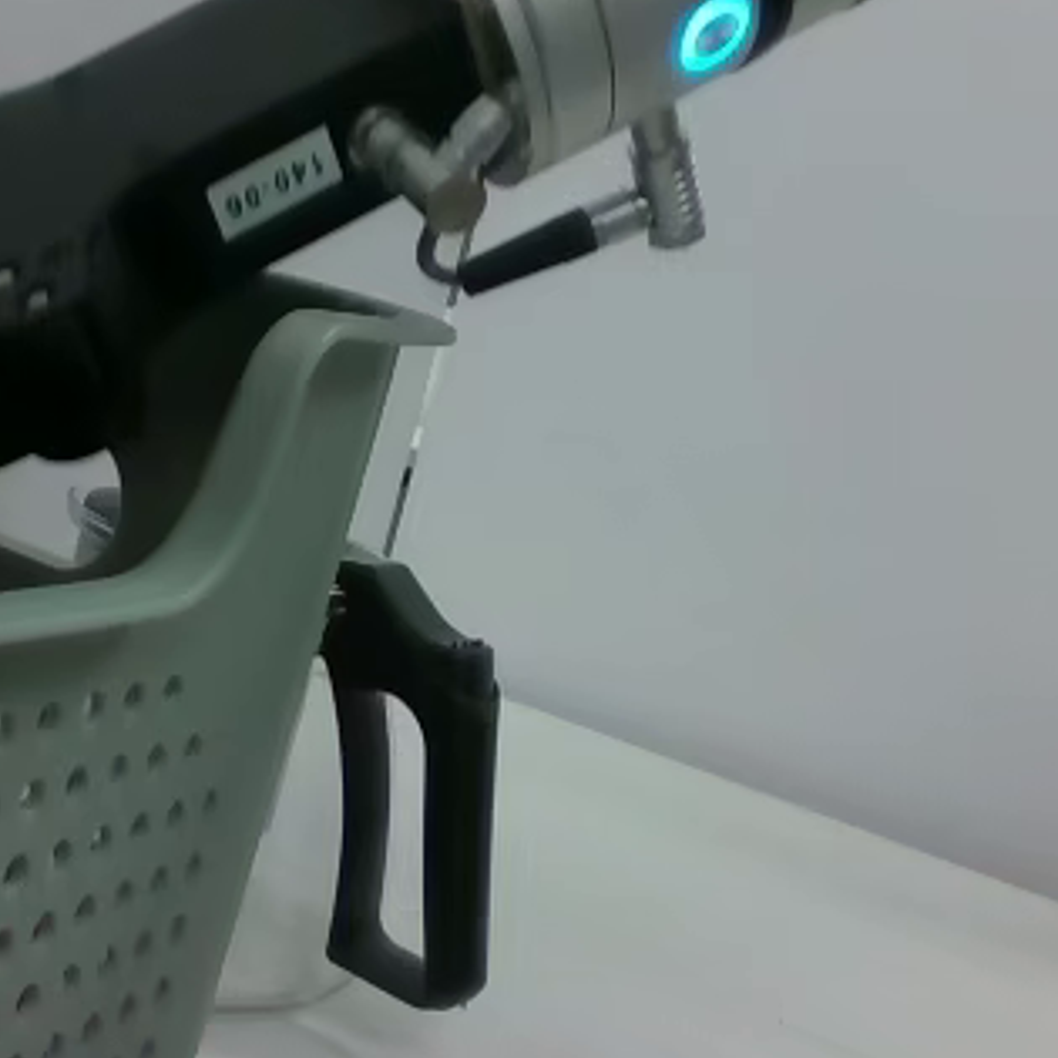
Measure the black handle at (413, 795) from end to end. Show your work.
Actual size ~ 10.6 cm
Endpoints: (409, 567), (418, 1004)
Size in the image = sqrt((418 - 409)**2 + (1004 - 567)**2) = 437 px
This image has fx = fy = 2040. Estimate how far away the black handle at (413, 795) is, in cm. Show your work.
Depth = focal length * actual size / size in the image = 2040 * 10.6 / 437 = 49.5 cm
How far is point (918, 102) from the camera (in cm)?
80.5
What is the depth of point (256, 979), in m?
0.533
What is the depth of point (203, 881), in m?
0.304
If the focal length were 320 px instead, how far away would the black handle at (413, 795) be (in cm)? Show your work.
Depth = focal length * actual size / size in the image = 320 * 10.6 / 437 = 7.8 cm
